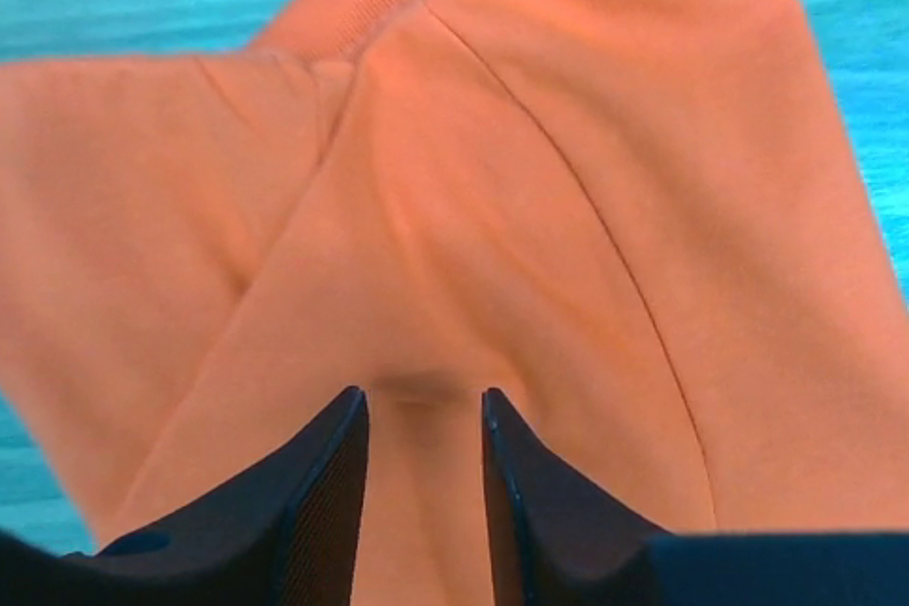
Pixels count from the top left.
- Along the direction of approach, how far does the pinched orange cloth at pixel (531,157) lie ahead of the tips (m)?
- The pinched orange cloth at pixel (531,157): 0.055m.
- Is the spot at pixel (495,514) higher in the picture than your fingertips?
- No.
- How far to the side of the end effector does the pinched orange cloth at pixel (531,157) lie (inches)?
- Close to 1.0in to the right.
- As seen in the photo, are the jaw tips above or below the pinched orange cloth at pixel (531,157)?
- The jaw tips appear below the pinched orange cloth at pixel (531,157) in the photo.
